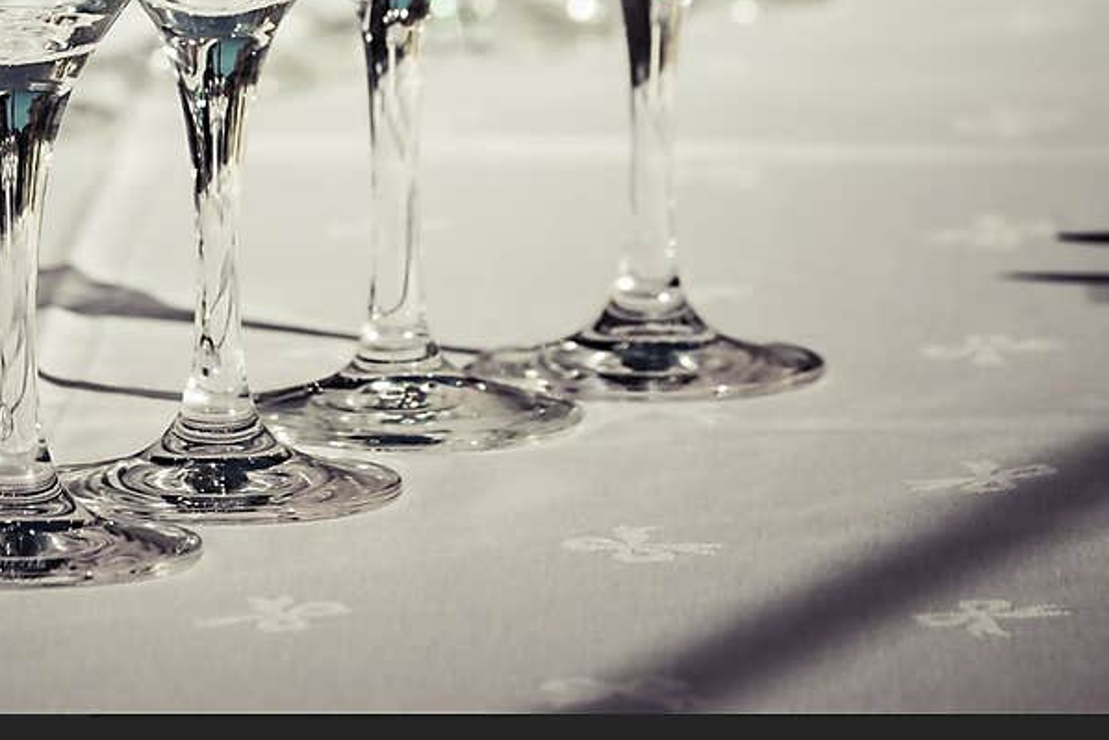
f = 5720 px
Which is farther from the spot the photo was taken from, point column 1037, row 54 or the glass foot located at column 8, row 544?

point column 1037, row 54

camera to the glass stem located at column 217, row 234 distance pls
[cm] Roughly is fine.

~109 centimeters

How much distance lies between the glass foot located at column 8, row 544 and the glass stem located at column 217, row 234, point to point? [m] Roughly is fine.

~0.08 meters

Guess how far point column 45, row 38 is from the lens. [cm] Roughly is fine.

~104 centimeters

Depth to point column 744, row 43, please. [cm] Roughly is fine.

~143 centimeters

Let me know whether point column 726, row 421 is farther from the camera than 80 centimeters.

yep

